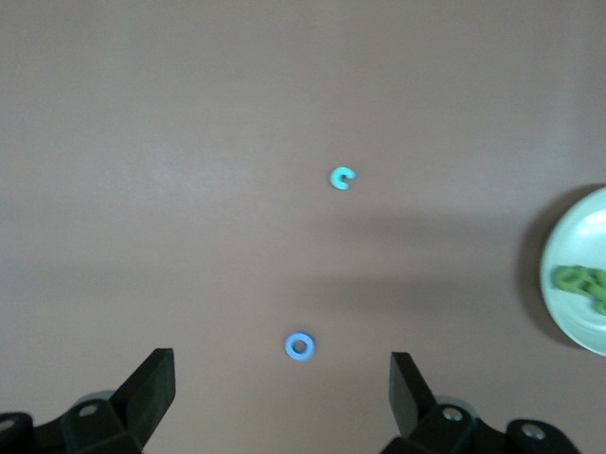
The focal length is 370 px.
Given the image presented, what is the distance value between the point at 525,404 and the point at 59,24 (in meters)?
0.699

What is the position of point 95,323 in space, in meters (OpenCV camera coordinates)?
(-0.252, 0.111, 0.434)

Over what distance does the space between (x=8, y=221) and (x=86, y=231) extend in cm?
9.1

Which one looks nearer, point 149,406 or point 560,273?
point 149,406

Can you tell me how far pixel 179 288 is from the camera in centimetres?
43.1

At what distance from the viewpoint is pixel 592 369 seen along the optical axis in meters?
0.438

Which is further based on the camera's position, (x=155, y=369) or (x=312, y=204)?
(x=312, y=204)

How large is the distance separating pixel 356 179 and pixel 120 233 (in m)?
0.280

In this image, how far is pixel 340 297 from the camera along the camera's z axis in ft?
1.415

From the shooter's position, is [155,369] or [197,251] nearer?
[155,369]

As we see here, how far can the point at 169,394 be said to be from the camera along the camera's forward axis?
5.73 inches

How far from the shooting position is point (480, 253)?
42.6 centimetres

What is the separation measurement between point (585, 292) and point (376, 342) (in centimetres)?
24.8

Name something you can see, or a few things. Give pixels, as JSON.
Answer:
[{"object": "ring", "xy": [299, 347]}]

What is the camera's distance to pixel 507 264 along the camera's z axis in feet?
1.400

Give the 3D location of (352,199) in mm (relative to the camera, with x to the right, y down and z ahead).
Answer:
(53, -37, 421)

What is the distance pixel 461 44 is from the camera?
1.330 feet

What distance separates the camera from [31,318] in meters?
0.434
